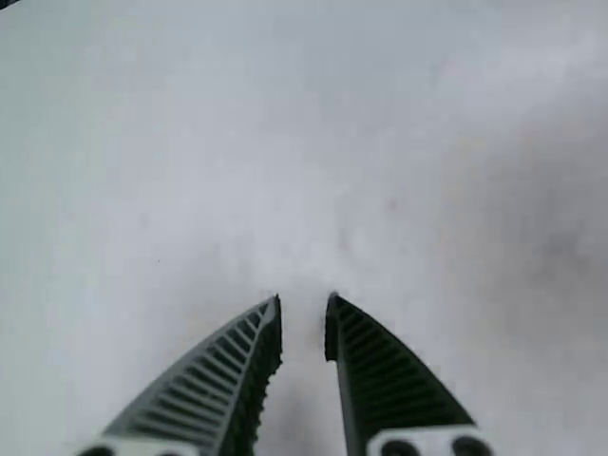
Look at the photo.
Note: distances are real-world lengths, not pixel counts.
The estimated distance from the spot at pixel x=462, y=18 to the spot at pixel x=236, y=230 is 0.139 m.
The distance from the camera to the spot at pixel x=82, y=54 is 0.307 m.
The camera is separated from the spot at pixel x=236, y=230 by 0.194 m.
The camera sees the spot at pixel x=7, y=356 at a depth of 0.213 m.
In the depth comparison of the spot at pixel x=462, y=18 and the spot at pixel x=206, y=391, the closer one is the spot at pixel x=206, y=391.
